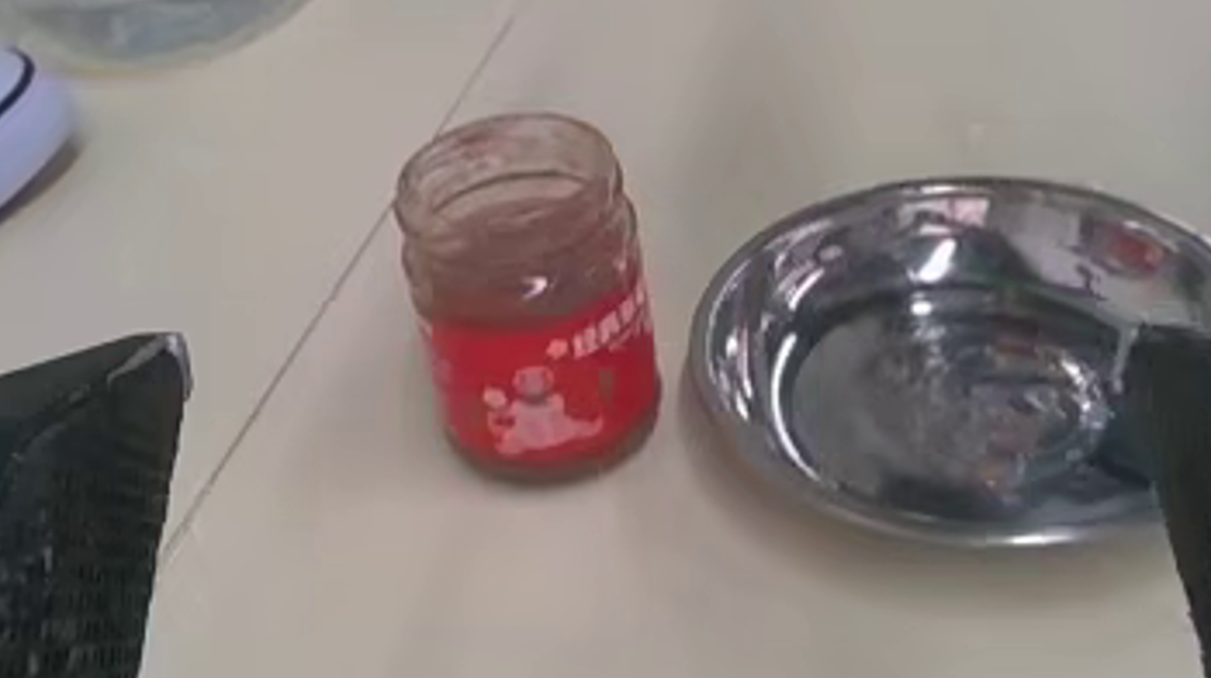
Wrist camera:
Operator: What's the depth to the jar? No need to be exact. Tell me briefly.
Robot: The range from the camera to the jar is 31 centimeters.
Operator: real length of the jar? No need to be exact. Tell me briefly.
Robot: Measured end to end, the jar is approximately 9 centimeters.
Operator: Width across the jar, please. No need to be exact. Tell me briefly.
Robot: For the jar, the width is 5 centimeters.
